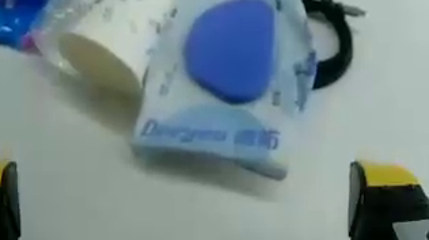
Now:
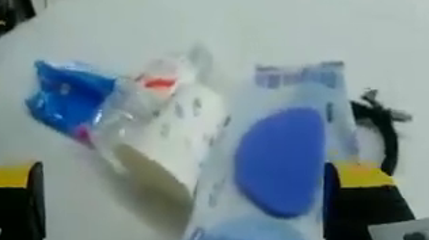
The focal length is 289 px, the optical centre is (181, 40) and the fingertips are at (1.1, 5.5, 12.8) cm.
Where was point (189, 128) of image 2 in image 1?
[134, 12]
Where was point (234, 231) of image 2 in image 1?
[189, 121]
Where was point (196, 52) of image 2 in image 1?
out of view
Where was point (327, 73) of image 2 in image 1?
out of view
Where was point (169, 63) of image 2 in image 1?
out of view
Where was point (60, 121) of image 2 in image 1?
[6, 34]
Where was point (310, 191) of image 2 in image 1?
[264, 77]
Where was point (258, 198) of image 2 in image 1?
[211, 85]
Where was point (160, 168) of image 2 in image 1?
[105, 52]
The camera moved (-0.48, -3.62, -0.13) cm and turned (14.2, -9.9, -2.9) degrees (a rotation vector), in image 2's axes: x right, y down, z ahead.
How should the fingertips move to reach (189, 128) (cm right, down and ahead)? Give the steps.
In image 1: (134, 12)
Lens distortion: too large to triangulate
Estimated depth ~ 21.0 cm
Right of the camera ~ 0.7 cm
Down from the camera ~ 6.6 cm
From the fingertips = (right, down, depth) - fingertips = (0.7, 6.6, 21.0) - (1.1, 5.5, 12.8) = (-0.4, 1.1, 8.2) cm
If I closed now, would that point be between the fingertips? no
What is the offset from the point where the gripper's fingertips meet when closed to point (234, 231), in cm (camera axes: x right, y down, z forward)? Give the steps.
In image 1: (189, 121)
Lens distortion: too large to triangulate
Estimated depth ~ 17.1 cm
Right of the camera ~ 3.8 cm
Down from the camera ~ 13.7 cm
From the fingertips = (right, down, depth) - fingertips = (3.8, 13.7, 17.1) - (1.1, 5.5, 12.8) = (2.7, 8.2, 4.3) cm
If I closed now, would that point be between the fingertips? no
